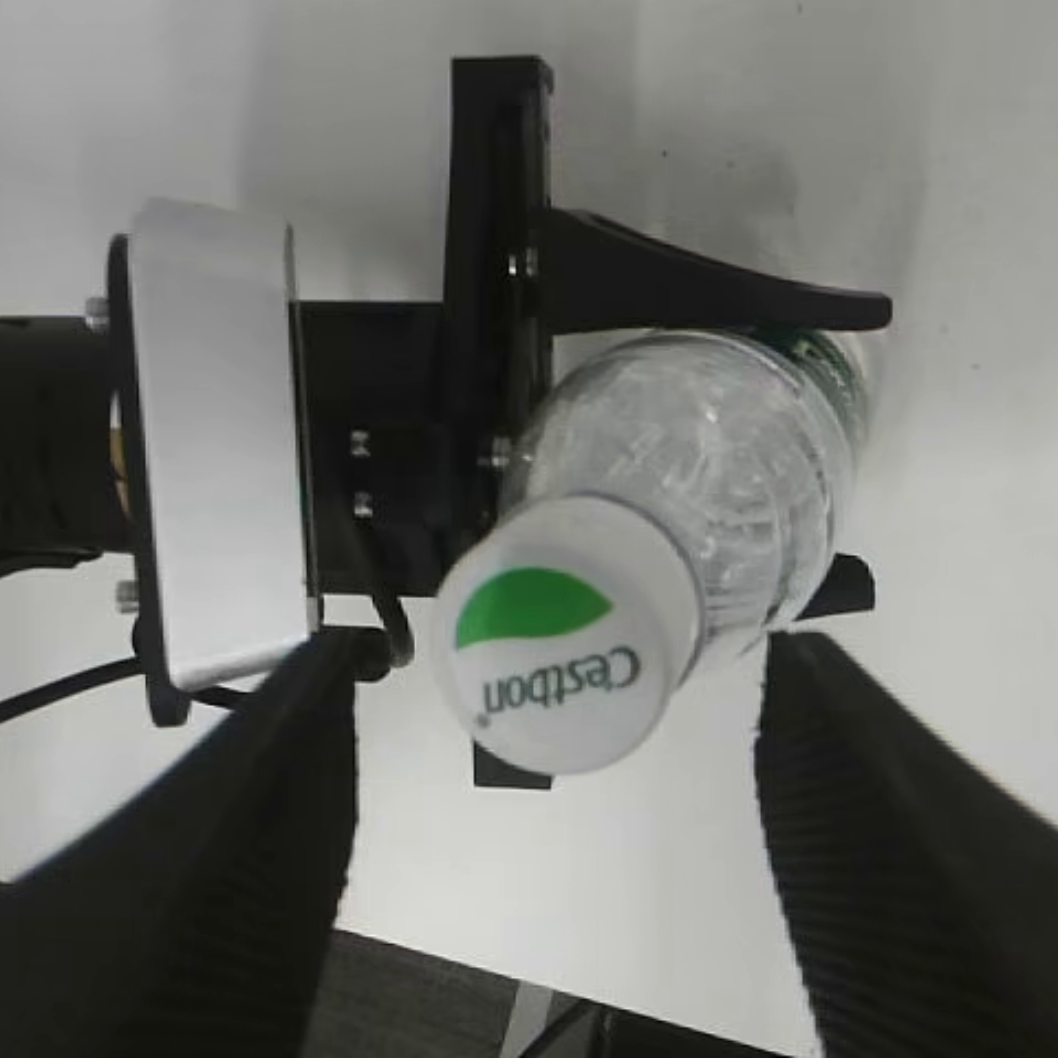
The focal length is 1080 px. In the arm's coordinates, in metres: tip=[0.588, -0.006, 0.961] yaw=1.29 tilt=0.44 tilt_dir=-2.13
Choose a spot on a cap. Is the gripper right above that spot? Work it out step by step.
Cap: pixel (569, 631)
Going straight down, the gripper lands at: (567, 706)
Error right in the image: about -0.001 m
Error up in the image: about 0.009 m
Image right, in the arm's axes = (cos(yaw), sin(yaw)) = (cos(1.29), sin(1.29)) = (0.277, 0.961)
Image up, in the arm's axes = (-sin(yaw), cos(yaw)) = (-0.961, 0.277)
Move = error right * image right + error up * image up = -0.001 * (0.277, 0.961) + 0.009 * (-0.961, 0.277) = (-0.009, 0.002) m
Goal = tip + move = (0.588, -0.006) + (-0.009, 0.002) = (0.579, -0.004) m
Length of the move = sqrt((-0.009)^2 + 0.002^2) = 0.009 m
Lined up (within 0.02 m)? 0.009 < 0.02, so yes
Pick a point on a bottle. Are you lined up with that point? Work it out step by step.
Bottle: pixel (708, 463)
Going straight down, the gripper lands at: (567, 706)
Error right in the image: about 0.002 m
Error up in the image: about 0.016 m
Image right, in the arm's axes = (cos(yaw), sin(yaw)) = (cos(1.29), sin(1.29)) = (0.277, 0.961)
Image up, in the arm's axes = (-sin(yaw), cos(yaw)) = (-0.961, 0.277)
Move = error right * image right + error up * image up = 0.002 * (0.277, 0.961) + 0.016 * (-0.961, 0.277) = (-0.015, 0.006) m
Goal = tip + move = (0.588, -0.006) + (-0.015, 0.006) = (0.573, 0.000) m
Length of the move = sqrt((-0.015)^2 + 0.006^2) = 0.016 m
Lined up (within 0.02 m)? 0.016 < 0.02, so yes
